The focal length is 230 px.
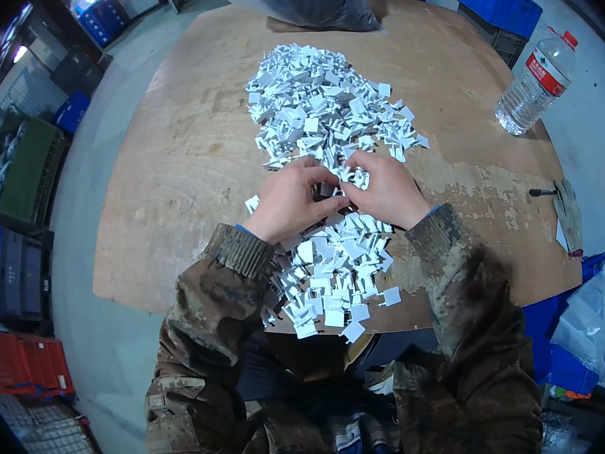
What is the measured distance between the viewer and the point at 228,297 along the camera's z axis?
28.0 cm

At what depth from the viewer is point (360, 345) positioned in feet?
1.681

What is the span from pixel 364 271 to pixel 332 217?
92 millimetres

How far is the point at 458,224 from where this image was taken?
0.265 meters

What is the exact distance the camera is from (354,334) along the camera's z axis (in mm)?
302

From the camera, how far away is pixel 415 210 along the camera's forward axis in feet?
0.879

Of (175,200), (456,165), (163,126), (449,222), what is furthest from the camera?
(163,126)

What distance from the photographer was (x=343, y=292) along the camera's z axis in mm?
318

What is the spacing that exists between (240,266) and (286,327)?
0.408ft

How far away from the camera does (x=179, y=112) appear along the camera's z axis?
1.551 feet

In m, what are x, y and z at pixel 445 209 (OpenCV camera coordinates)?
(0.192, -0.023, 0.270)

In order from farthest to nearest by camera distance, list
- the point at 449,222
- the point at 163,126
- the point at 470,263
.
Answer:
the point at 163,126 → the point at 449,222 → the point at 470,263

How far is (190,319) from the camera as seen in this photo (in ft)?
0.846

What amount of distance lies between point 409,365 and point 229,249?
0.339 m

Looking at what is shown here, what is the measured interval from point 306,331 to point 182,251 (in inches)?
9.94

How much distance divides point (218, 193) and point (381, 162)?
27.7 centimetres

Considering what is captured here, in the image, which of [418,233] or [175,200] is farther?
[175,200]

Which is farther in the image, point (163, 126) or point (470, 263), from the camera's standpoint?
point (163, 126)

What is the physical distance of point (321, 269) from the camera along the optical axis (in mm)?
325

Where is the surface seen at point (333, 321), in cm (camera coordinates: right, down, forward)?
(4.3, 13.4, 31.0)

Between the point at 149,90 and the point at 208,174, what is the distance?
1.603 feet

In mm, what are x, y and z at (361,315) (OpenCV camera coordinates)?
(84, 127, 311)

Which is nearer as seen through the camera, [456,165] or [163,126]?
[456,165]
